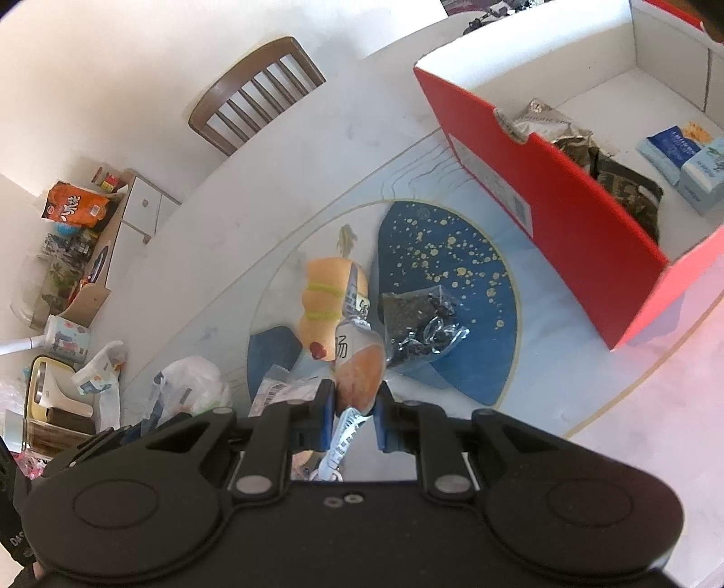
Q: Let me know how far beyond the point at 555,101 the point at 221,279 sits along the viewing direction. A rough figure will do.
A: ~16 cm
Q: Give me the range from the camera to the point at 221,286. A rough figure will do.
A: ~38 cm
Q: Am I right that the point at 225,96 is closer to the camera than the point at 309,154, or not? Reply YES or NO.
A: NO
